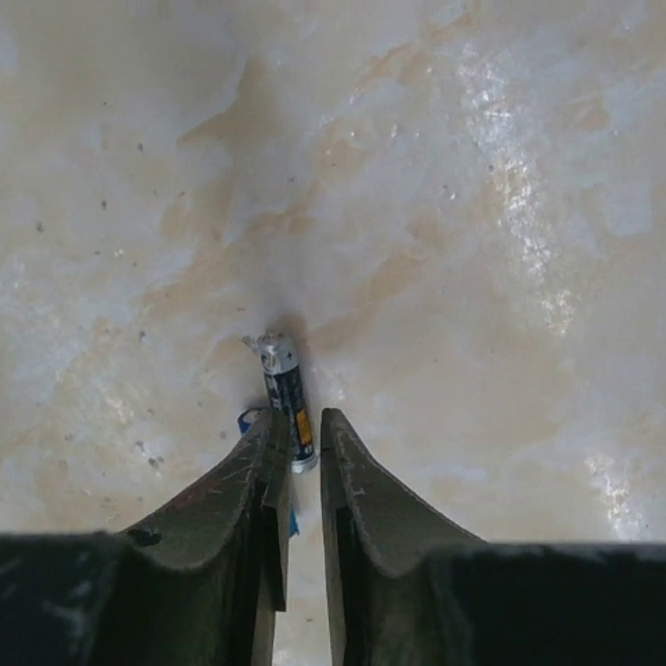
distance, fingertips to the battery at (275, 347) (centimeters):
2.6
